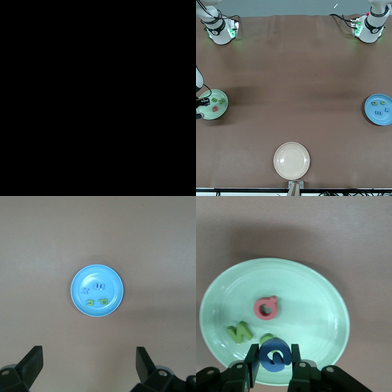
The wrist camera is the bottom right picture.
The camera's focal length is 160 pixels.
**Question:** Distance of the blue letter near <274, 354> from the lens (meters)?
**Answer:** 0.147

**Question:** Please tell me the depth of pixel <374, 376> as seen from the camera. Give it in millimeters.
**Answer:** 265

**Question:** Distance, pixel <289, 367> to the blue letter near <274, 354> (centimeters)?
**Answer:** 12.1

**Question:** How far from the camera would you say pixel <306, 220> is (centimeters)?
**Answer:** 18.2

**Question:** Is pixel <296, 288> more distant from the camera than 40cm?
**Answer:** No.

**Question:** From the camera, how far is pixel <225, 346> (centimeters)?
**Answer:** 23.5

